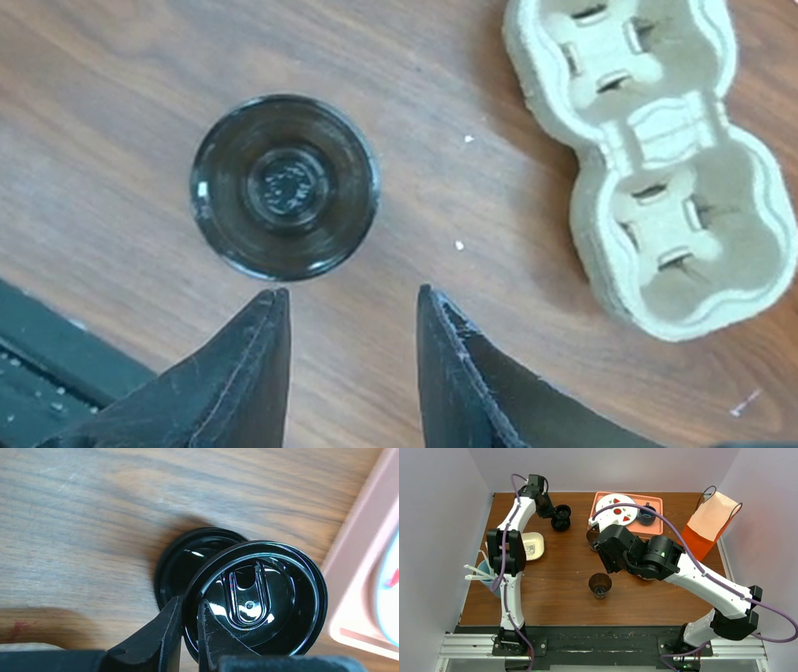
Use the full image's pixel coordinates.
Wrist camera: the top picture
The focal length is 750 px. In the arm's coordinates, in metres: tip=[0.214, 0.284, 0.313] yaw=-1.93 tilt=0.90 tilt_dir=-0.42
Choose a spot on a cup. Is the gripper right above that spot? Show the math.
Cup: at (286, 188)
Where the gripper would land: (321, 258)
Error right in the picture ≈ -0.019 m
Error up in the picture ≈ 0.038 m
Picture right, in the arm's axes = (cos(yaw), sin(yaw)) = (cos(-1.93), sin(-1.93)) = (-0.352, -0.936)
Picture up, in the arm's axes = (-sin(yaw), cos(yaw)) = (0.936, -0.352)
Move = error right × picture right + error up × picture up = -0.019 × (-0.352, -0.936) + 0.038 × (0.936, -0.352) = (0.042, 0.004) m
New position = tip + move = (0.214, 0.284) + (0.042, 0.004) = (0.256, 0.288) m
Length of the move = √(0.042² + 0.004²) = 0.042 m
Lined up (within 0.02 m)? 0.042 ≥ 0.02, so no
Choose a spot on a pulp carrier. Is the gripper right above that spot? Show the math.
Pulp carrier: at (654, 123)
Where the gripper would land: (321, 258)
Error right in the picture ≈ 0.173 m
Error up in the picture ≈ 0.068 m
Picture right, in the arm's axes = (cos(yaw), sin(yaw)) = (cos(-1.93), sin(-1.93)) = (-0.352, -0.936)
Picture up, in the arm's axes = (-sin(yaw), cos(yaw)) = (0.936, -0.352)
Move = error right × picture right + error up × picture up = 0.173 × (-0.352, -0.936) + 0.068 × (0.936, -0.352) = (0.003, -0.186) m
New position = tip + move = (0.214, 0.284) + (0.003, -0.186) = (0.217, 0.098) m
Length of the move = √(0.003² + (-0.186)²) = 0.186 m
Lined up (within 0.02 m)? 0.186 ≥ 0.02, so no
